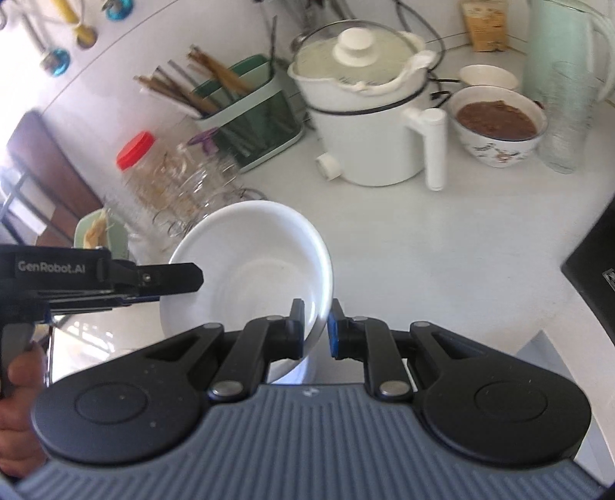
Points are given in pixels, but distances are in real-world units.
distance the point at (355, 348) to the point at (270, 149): 18 in.
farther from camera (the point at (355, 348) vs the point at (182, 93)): The point at (182, 93).
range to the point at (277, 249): 7 in.
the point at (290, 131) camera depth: 20 in.
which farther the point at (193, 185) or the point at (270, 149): The point at (270, 149).
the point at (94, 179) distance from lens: 19 in.
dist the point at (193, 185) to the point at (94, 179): 14 in.
